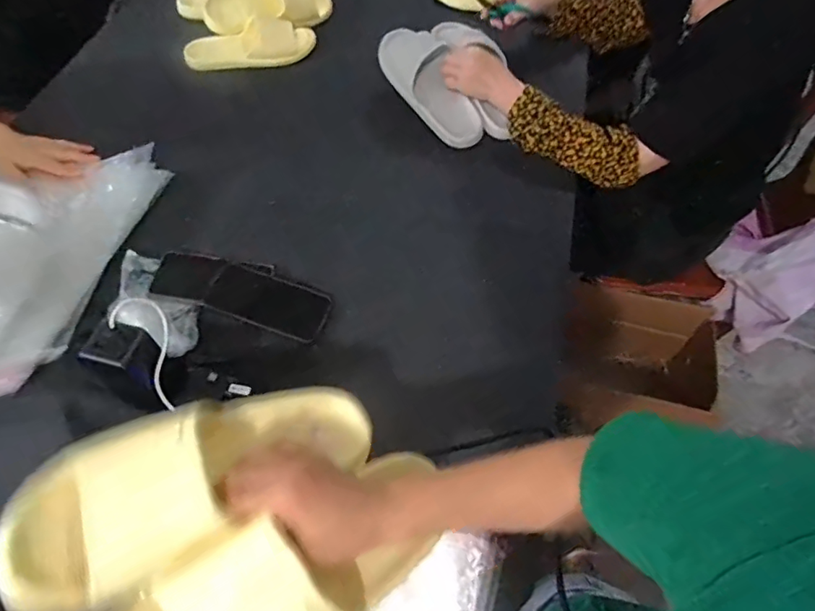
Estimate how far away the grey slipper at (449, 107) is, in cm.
87.9
